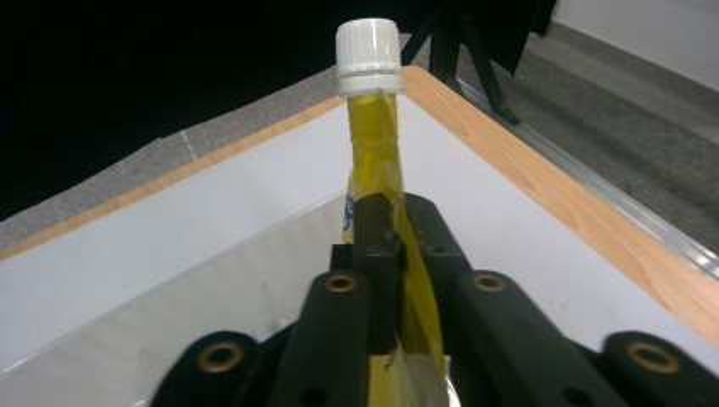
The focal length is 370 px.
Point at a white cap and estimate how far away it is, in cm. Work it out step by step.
Pixel: (368, 36)
Opposite edges: (336, 58), (399, 54)
Span in pixels = √((399 - 336)² + (58 - 54)²) = 63 px
Physical span ≈ 1.6 cm
Depth = focal length × physical span / span in pixels = 370 × 1.6 / 63 = 9.4 cm
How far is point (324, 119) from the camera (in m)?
0.41
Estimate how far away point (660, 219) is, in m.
1.02
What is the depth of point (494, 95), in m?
1.28
